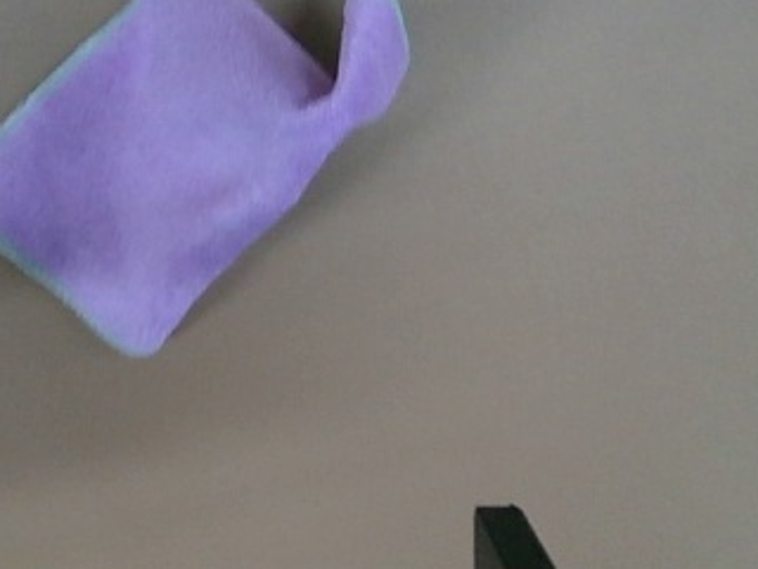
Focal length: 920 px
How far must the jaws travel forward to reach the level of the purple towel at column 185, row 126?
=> ~0.225 metres
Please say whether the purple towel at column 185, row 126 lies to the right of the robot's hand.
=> no
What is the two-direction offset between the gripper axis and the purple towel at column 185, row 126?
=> left by 0.021 metres / up by 0.060 metres
